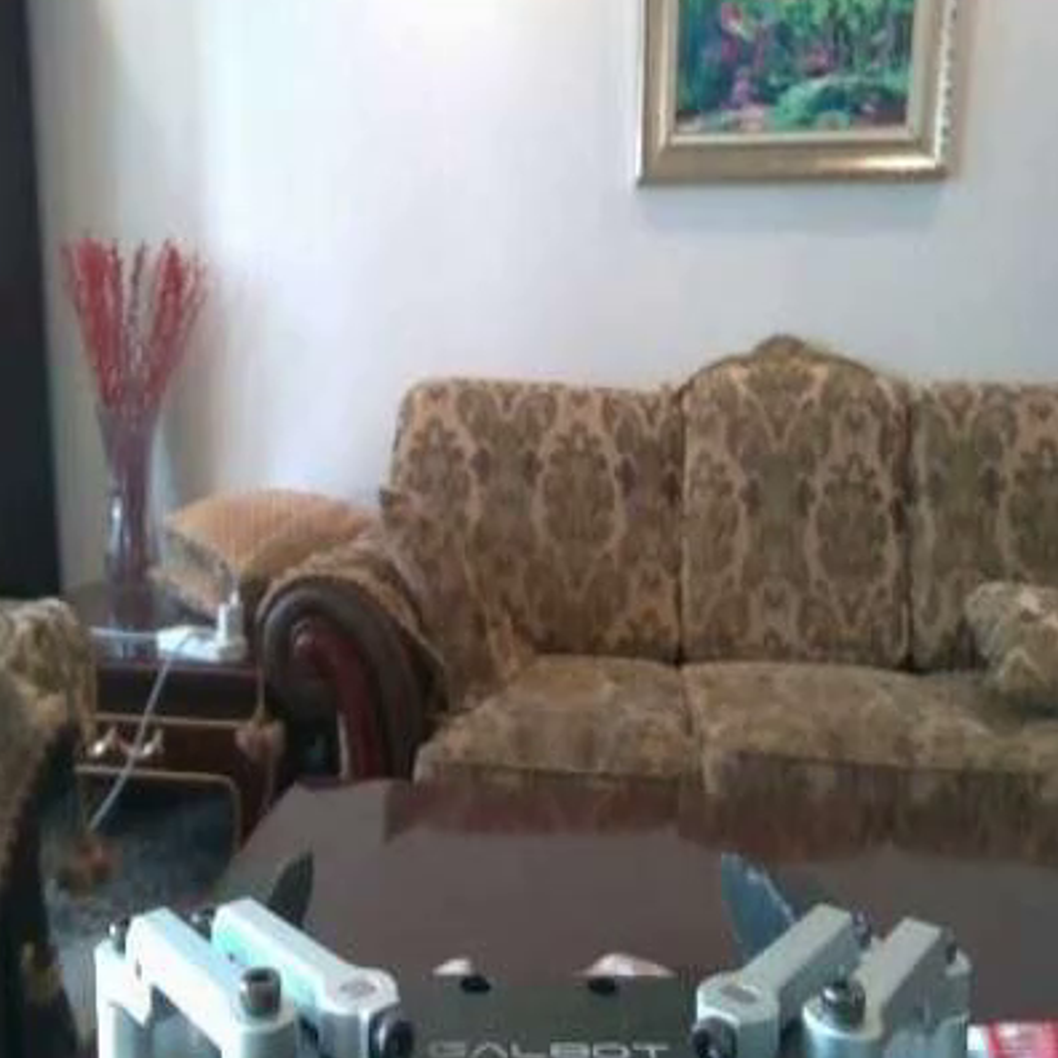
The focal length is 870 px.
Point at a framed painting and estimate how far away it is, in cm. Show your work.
Pixel: (800, 60)
Opposite edges: (645, 60), (955, 60)
Size in pixels = 955 - 645 = 310 px
True size ~ 76.9 cm
Distance from the camera = focal length * true size / size in pixels = 870 * 76.9 / 310 = 215.8 cm
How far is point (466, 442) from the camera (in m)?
2.156
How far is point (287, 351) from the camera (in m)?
2.498
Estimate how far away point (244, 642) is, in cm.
177.6
